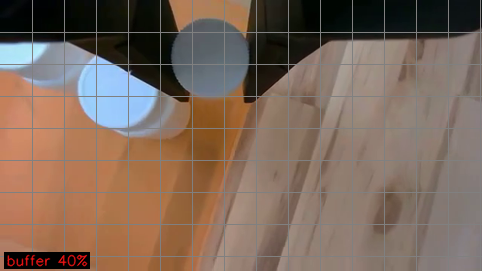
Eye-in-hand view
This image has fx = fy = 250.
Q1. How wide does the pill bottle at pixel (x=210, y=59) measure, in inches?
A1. About 1.0 in.

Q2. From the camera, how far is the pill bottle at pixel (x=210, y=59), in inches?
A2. It's about 3.1 in away.

